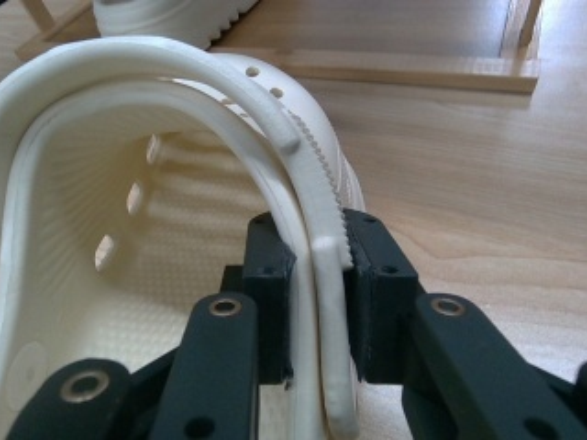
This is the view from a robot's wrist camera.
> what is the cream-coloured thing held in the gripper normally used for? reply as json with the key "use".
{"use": "wearing on the foot"}
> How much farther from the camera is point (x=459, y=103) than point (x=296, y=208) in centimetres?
around 15.4 cm
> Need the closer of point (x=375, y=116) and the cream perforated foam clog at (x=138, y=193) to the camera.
the cream perforated foam clog at (x=138, y=193)
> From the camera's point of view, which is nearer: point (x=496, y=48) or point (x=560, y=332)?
point (x=560, y=332)
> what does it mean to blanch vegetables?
boil briefly, then chill in ice water
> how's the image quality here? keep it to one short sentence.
it's a bit soft and grainy, but the main things are still easy to make out.
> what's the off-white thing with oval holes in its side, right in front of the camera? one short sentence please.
it's a foam clog.
